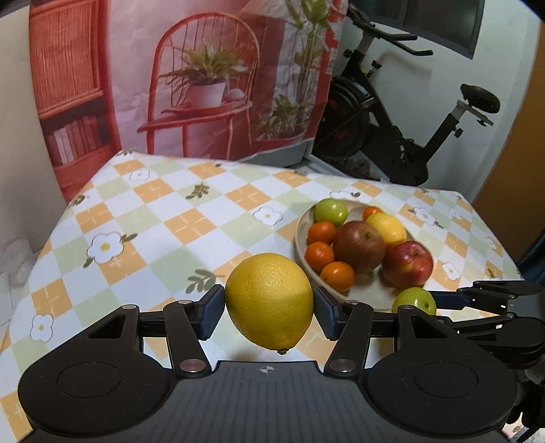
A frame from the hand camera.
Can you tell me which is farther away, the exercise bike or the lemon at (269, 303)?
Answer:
the exercise bike
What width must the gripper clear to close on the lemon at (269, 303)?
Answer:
5.4 centimetres
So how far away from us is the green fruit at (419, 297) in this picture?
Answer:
20.6 centimetres
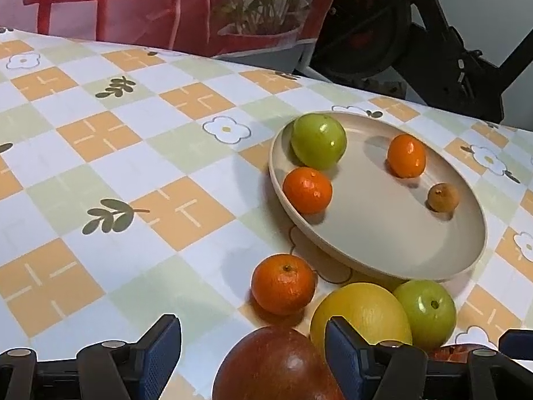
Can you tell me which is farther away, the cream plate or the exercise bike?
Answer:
the exercise bike
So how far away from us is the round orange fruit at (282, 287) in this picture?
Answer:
24.6 centimetres
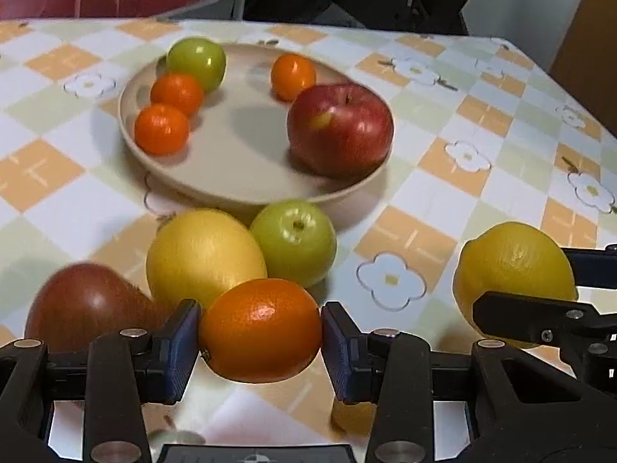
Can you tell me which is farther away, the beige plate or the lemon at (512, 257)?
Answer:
the beige plate
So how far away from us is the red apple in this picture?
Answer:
28.8 centimetres
